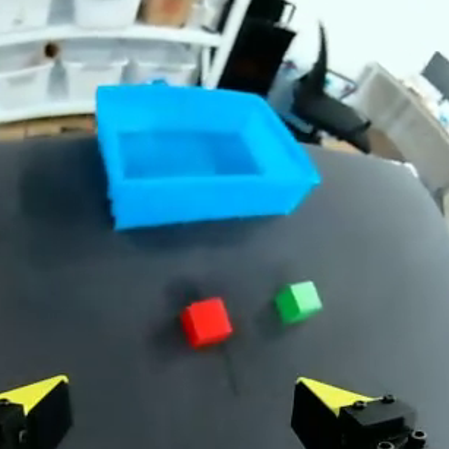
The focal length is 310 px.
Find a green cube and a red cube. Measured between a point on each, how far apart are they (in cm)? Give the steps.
Green cube: at (296, 302), depth ≈ 28.0 cm
Red cube: at (205, 321), depth ≈ 24.6 cm
Offset across the image ≈ 9.1 cm
Depth offset = 28.0 - 24.6 = 3.4 cm
Distance = √(offset across the image² + depth offset²) = √(9.1² + 3.4²) = 9.7 cm
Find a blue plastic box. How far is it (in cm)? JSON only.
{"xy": [192, 152], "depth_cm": 38.0}
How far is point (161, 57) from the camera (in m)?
1.286
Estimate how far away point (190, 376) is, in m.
0.248
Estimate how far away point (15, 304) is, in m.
0.235
